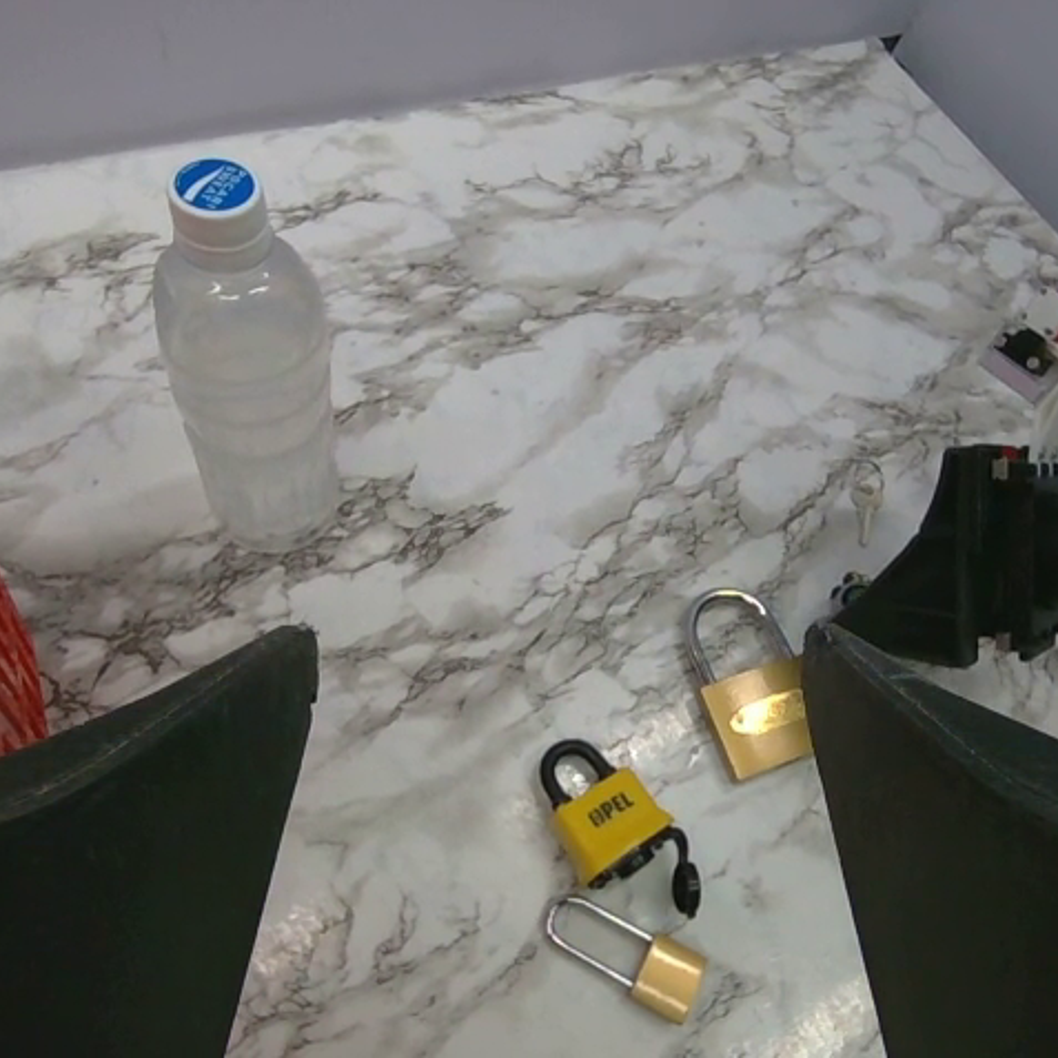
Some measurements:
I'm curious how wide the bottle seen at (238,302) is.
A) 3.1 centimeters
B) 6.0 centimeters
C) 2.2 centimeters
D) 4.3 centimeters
B
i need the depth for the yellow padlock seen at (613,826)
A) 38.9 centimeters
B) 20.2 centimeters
A
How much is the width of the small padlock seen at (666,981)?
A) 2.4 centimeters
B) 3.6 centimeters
A
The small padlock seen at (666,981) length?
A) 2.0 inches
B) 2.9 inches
B
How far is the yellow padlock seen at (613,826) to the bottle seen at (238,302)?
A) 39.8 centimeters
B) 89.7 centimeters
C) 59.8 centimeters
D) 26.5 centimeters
D
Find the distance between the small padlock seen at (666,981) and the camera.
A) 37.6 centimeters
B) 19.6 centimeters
A
